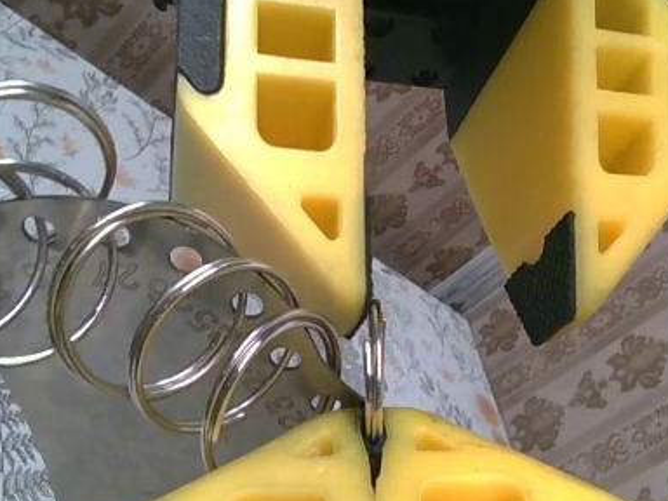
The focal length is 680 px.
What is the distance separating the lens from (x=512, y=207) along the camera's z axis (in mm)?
122

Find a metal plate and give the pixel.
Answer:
(21, 258)

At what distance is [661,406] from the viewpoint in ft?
2.284

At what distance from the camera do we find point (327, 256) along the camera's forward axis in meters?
0.091

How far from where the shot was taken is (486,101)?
137mm

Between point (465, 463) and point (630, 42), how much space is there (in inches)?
2.89

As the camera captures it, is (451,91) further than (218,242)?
Yes

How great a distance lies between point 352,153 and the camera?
9.4cm

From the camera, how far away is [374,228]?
880 millimetres

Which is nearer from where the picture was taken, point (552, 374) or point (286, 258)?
point (286, 258)

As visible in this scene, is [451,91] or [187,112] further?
[451,91]

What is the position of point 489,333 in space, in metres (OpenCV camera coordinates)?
(0.207, 0.109, 0.908)

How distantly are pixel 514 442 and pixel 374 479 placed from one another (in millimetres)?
784

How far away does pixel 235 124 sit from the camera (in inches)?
3.57

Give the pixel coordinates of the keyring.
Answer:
[373,354]

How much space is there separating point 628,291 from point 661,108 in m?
0.741

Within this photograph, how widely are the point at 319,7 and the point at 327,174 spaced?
0.081ft

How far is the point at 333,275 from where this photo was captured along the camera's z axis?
0.298 feet

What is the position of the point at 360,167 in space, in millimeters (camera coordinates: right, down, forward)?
(4, -12, 94)
